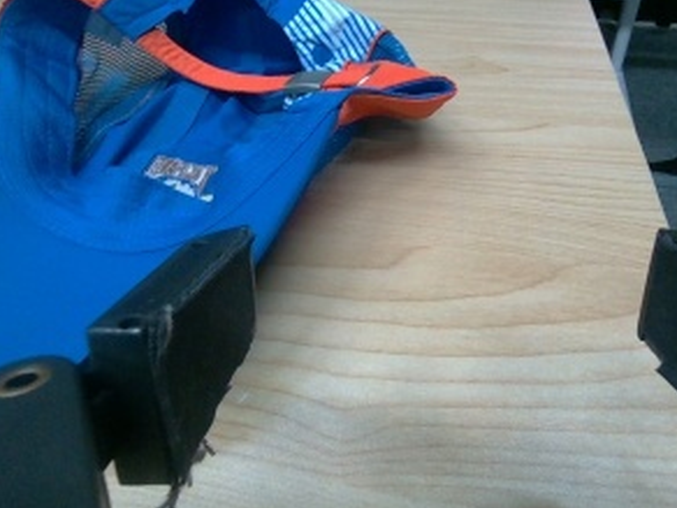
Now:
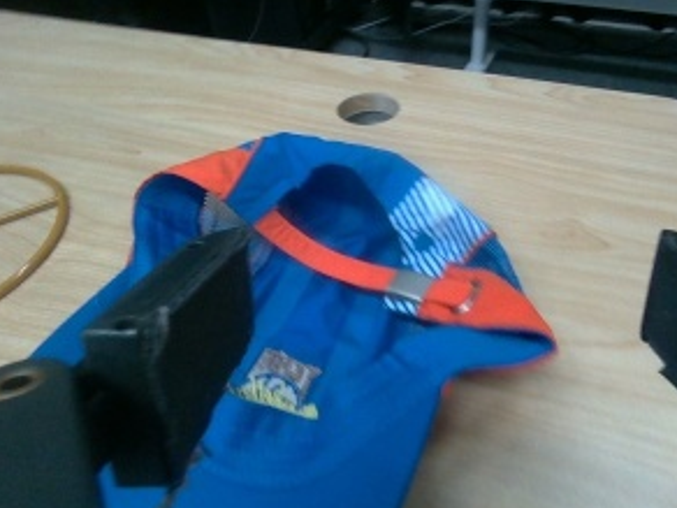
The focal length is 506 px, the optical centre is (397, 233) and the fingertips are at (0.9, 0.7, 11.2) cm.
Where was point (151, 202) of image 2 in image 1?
[16, 33]
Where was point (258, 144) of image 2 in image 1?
out of view
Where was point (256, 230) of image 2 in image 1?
[139, 47]
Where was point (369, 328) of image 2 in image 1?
[270, 131]
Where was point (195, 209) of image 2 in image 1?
[73, 50]
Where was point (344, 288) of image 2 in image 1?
[242, 105]
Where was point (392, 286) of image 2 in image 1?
[289, 84]
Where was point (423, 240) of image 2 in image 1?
[320, 49]
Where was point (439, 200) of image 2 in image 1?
[333, 7]
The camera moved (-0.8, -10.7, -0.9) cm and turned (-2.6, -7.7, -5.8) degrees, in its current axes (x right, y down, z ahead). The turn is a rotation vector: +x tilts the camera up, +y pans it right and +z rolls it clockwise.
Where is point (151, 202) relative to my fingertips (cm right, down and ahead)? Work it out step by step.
In image 1: (16, 33)
Lens distortion: small
Without the rotation = (16, 33) rotated by (2.6, 7.7, 5.8) degrees = (128, -8)
Shift in y = -8 - 202 = -210 px
Pixels from centre = -8 - 233 = -241 px
Depth = (focal length · move down - pixels from centre · move ahead) / shift = (506 · (-10.7) - (-241) · (-0.9)) / (-210) = (-5414.2 - 216.9) / (-210) = -5631.1 / (-210) = 26.8 cm
Right of the camera = (x - centre x) · depth / focal length = (151 - 397) · 26.8 / 506 = -13.0 cm
Down from the camera = (y - centre y) · depth / focal length = (202 - 233) · 26.8 / 506 = -1.6 cm
Offset = (right, down, depth) - fingertips = (-13.0, -1.6, 26.8) - (0.9, 0.7, 11.2) = (-13.9, -2.3, 15.6) cm
Would the fingertips close on that exact spot? no
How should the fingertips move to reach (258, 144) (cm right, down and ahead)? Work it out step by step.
In image 1: out of view, so can't triangulate
Estimated depth ≈ 26.8 cm
Right of the camera = (x - centre x) · depth / focal length = (258 - 397) · 26.8 / 506 = -7.4 cm
Down from the camera = (y - centre y) · depth / focal length = (144 - 233) · 26.8 / 506 = -4.7 cm
Offset = (right, down, depth) - fingertips = (-7.4, -4.7, 26.8) - (0.9, 0.7, 11.2) = (-8.3, -5.4, 15.6) cm
Would the fingertips close on that exact spot? no
